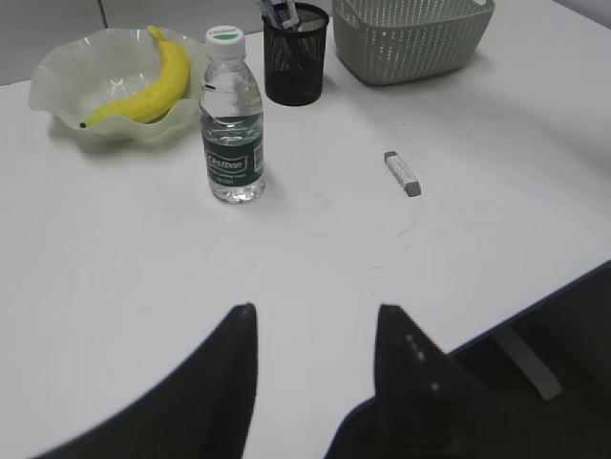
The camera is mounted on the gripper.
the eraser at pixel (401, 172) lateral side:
right
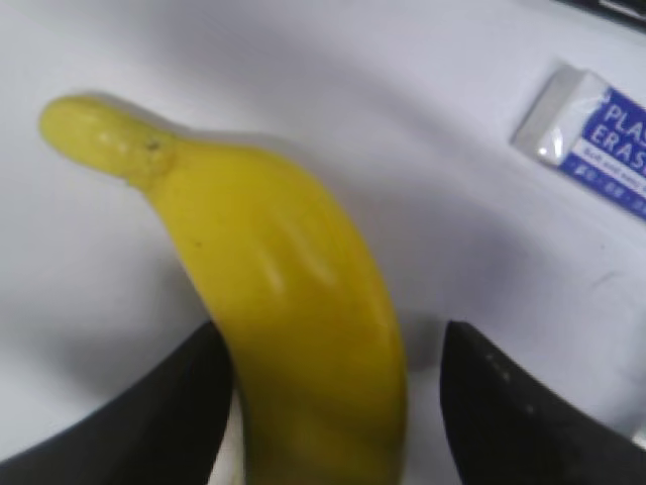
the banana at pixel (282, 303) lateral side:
left
